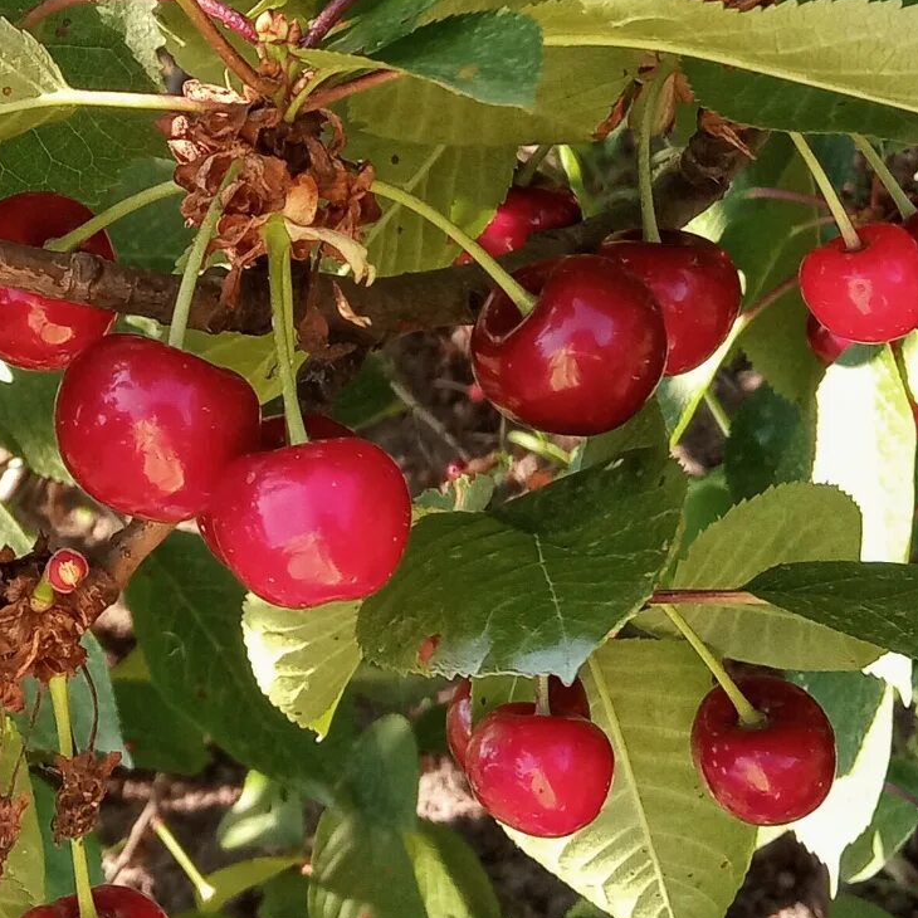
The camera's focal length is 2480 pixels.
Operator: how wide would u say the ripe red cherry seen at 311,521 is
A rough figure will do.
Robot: 2 centimetres wide.
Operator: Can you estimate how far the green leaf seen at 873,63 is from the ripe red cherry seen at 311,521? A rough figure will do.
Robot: Close to 7 centimetres.
